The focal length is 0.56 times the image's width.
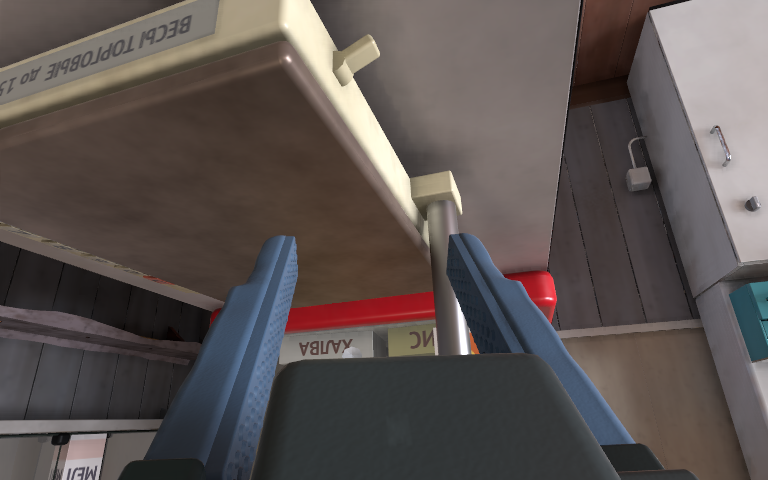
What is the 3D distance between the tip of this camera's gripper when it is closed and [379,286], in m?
0.306

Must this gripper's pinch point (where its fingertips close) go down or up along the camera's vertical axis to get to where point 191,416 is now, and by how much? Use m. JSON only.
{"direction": "down", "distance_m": 0.027}

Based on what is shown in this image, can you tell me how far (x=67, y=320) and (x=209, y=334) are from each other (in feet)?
4.267

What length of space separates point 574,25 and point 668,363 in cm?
135.1

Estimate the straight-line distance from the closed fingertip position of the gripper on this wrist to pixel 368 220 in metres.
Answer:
0.150

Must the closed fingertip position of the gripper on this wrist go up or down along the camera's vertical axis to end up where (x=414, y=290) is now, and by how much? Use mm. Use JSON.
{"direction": "down", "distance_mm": 50}

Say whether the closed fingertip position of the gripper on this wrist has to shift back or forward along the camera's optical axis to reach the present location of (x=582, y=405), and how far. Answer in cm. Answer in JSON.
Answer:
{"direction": "back", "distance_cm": 8.2}

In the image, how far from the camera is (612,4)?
4.492ft

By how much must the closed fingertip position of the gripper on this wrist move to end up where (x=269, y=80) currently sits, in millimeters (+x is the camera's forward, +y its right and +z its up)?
(17, -44, 72)

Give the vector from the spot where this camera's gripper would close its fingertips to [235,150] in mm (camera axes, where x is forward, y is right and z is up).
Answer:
(63, -73, 52)

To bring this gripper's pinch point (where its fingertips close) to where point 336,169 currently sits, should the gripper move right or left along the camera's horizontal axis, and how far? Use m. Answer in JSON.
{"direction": "left", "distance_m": 0.023}

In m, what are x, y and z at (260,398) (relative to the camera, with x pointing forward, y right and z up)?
(0.101, -0.028, -0.036)

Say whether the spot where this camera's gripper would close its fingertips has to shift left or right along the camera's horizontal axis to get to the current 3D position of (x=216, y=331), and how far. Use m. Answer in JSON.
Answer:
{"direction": "left", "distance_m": 0.036}

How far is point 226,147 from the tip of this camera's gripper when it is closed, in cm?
11.1

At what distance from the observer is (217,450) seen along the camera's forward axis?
0.076m

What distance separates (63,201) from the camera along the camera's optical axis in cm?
27.5

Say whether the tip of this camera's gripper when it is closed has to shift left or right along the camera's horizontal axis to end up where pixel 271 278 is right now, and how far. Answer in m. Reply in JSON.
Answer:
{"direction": "left", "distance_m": 0.030}

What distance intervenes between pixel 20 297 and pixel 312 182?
130.2 centimetres

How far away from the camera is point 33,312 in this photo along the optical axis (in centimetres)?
105.8

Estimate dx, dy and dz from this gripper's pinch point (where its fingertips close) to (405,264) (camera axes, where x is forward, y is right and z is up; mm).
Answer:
(240, 24, -17)
